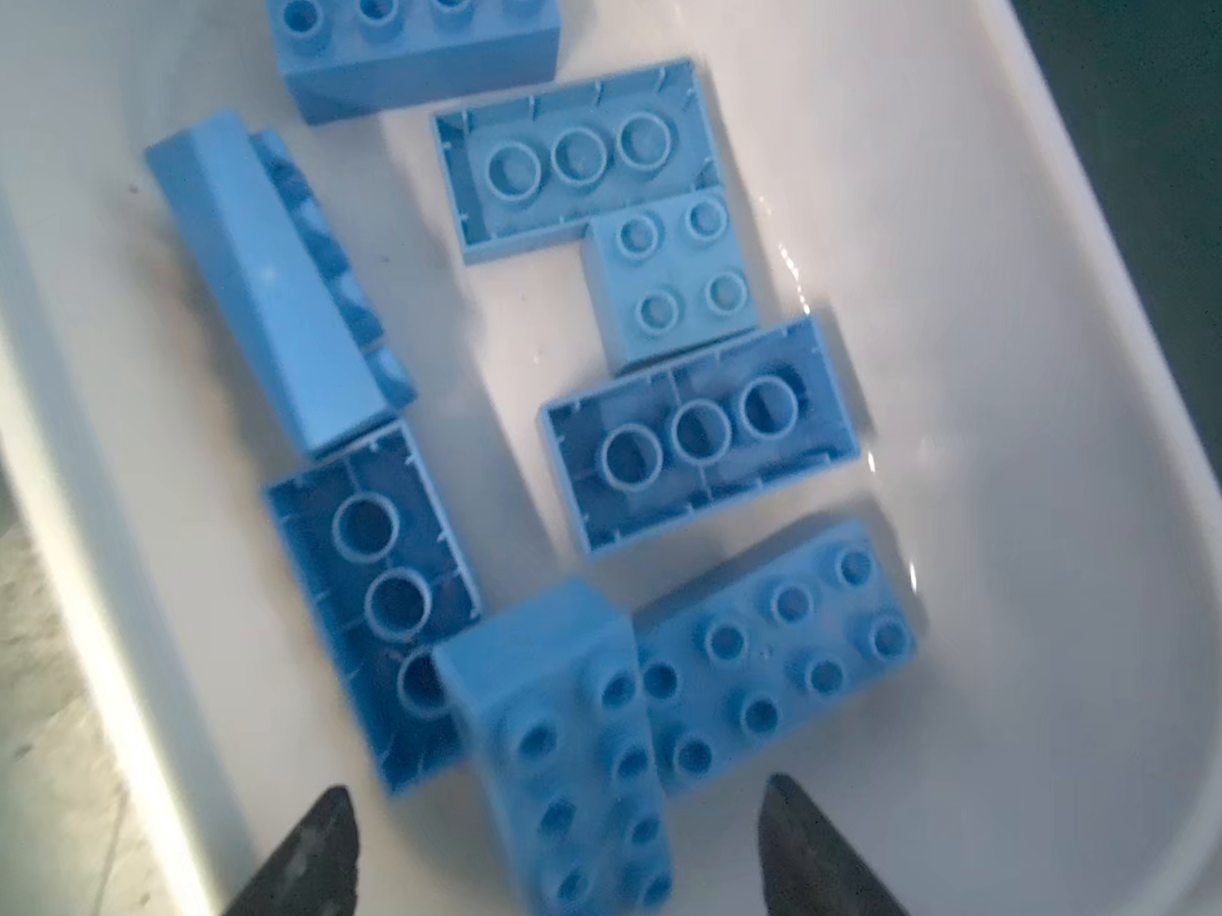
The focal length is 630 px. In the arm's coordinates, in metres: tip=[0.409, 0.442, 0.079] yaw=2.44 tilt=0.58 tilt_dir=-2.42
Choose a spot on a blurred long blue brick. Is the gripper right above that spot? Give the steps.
Blurred long blue brick: pixel (547, 699)
Spot straight below the gripper: (514, 710)
Error right in the picture ~ 0.003 m
Error up in the picture ~ 0.014 m
Picture right, in the arm's axes = (cos(yaw), sin(yaw)) = (cos(2.44), sin(2.44)) = (-0.764, 0.645)
Picture up, in the arm's axes = (-sin(yaw), cos(yaw)) = (-0.645, -0.764)
Move = error right * picture right + error up * picture up = 0.003 * (-0.764, 0.645) + 0.014 * (-0.645, -0.764) = (-0.011, -0.009) m
Goal = tip + move = (0.409, 0.442) + (-0.011, -0.009) = (0.398, 0.433) m
Distance to move = sqrt((-0.011)**2 + (-0.009)**2) = 0.014 m
Lined up (within 0.02 m)? 0.014 < 0.02, so yes
